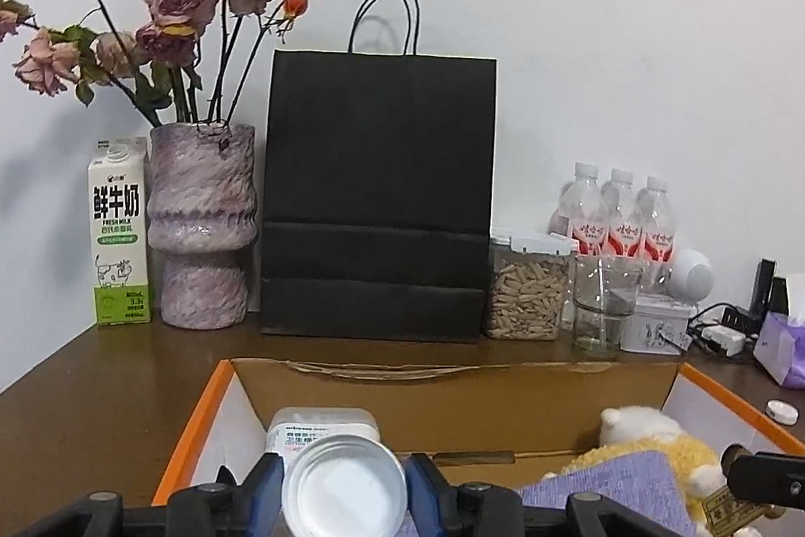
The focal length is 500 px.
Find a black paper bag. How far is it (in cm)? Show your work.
Location: (377, 193)
Edges: (261, 193), (491, 200)
Apparent span = √((491 - 261)² + (200 - 193)²) = 230 px
Physical span ≈ 25.3 cm
Depth = focal length × physical span / apparent span = 500 × 25.3 / 230 = 55.0 cm
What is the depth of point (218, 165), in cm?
51.5
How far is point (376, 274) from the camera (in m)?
0.552
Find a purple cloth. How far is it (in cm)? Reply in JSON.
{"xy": [640, 486], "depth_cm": 19.0}
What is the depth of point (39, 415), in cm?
35.6
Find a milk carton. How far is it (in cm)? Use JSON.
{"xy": [117, 233], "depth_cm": 55.5}
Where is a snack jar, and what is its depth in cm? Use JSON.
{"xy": [525, 287], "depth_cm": 56.1}
